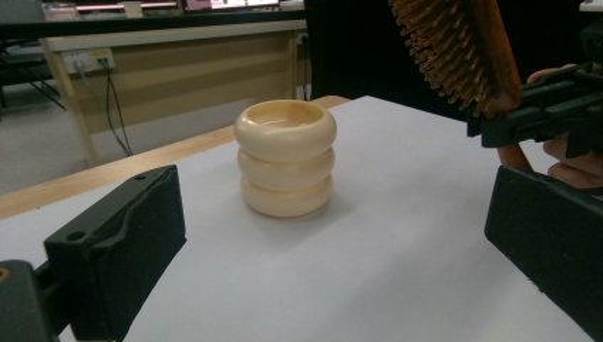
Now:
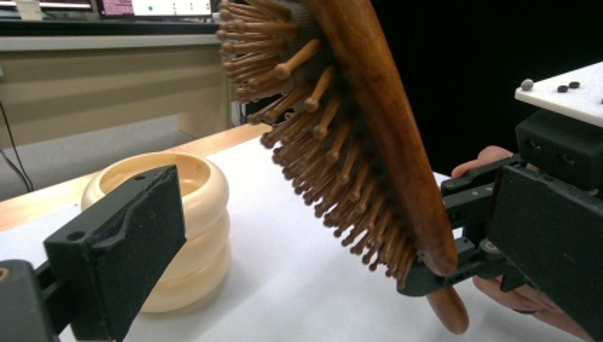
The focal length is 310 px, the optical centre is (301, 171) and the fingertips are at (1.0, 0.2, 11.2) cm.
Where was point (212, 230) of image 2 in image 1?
[322, 157]
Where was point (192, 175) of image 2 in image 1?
[301, 119]
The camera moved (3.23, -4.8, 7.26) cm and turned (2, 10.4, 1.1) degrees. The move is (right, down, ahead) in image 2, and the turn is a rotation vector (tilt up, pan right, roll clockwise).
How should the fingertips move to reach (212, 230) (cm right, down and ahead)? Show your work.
Same point in image 1: (322, 157)
Lens distortion: small
Corrected for the turn = (322, 157) rotated by (-2, -10.4, -1.1) degrees = (265, 168)
Shift in y = 168 - 230 = -62 px
Pixels from centre = 168 - 171 = -3 px
Depth = (focal length · move down - pixels from centre · move ahead) / shift = (310 · (-4.8) - (-3) · 7.26) / (-62) = (-1488 - (-21.78)) / (-62) = -1466.22 / (-62) = 23.6 cm
Right of the camera = (x - centre x) · depth / focal length = (212 - 301) · 23.6 / 310 = -6.8 cm
Down from the camera = (y - centre y) · depth / focal length = (230 - 171) · 23.6 / 310 = 4.5 cm
From the fingertips = (right, down, depth) - fingertips = (-6.8, 4.5, 23.6) - (1.0, 0.2, 11.2) = (-7.8, 4.3, 12.4) cm
Between the fingers? no
